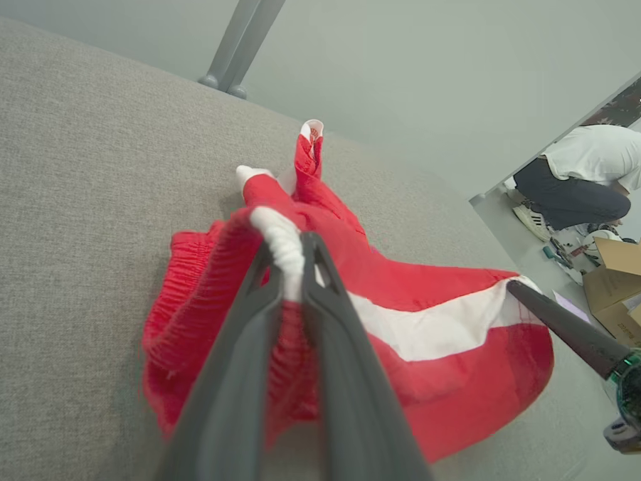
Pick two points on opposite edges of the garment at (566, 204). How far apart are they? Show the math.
Real span ~ 34.9 cm
Endpoints: (555, 230), (577, 179)
Apparent span = sqrt((577 - 555)**2 + (230 - 179)**2) = 56 px
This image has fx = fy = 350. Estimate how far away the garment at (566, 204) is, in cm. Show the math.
Distance = focal length * real span / apparent span = 350 * 34.9 / 56 = 218.1 cm
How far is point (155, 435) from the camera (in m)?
0.165
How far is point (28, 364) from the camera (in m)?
0.154
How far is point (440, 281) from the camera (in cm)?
27.5
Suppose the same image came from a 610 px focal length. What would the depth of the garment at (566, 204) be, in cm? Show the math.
Distance = focal length * real span / apparent span = 610 * 34.9 / 56 = 380.2 cm
